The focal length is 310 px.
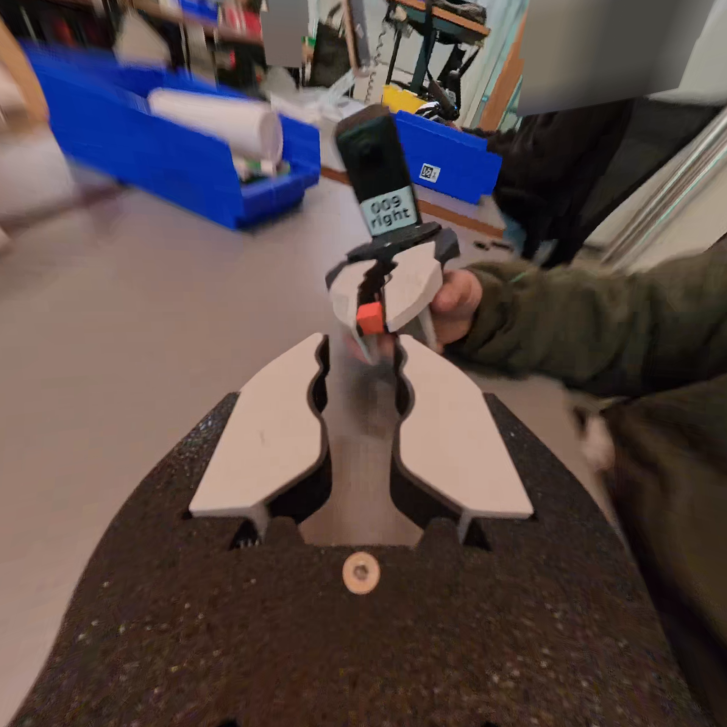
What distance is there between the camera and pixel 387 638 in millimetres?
42

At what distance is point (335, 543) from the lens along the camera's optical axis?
181mm

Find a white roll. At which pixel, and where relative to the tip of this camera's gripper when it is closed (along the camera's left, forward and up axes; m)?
(220,122), offset (0.199, 0.282, 0.326)

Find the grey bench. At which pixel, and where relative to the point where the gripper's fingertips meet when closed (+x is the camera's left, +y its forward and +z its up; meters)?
(138, 314), offset (0.190, 0.114, 0.030)

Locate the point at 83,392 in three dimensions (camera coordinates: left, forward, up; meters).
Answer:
(0.184, 0.200, -0.019)

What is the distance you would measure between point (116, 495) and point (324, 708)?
187mm

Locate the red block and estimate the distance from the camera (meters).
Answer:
(370, 318), 0.140 meters

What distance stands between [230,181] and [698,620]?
0.54 metres

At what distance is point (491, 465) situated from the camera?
0.07 m

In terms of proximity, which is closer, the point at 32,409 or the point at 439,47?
the point at 32,409

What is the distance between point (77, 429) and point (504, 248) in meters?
0.68

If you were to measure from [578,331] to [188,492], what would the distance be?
14.89 inches

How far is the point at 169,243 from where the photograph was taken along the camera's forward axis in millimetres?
337

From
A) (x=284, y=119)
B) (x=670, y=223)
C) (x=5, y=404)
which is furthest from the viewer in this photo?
(x=670, y=223)

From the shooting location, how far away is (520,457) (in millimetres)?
73

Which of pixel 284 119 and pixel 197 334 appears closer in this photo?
pixel 197 334

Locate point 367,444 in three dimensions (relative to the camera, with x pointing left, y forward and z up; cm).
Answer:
(-0.3, 23.2, -6.2)

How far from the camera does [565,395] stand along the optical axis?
0.34 meters

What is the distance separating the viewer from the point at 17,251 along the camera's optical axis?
0.27 meters

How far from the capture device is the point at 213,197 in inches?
14.31
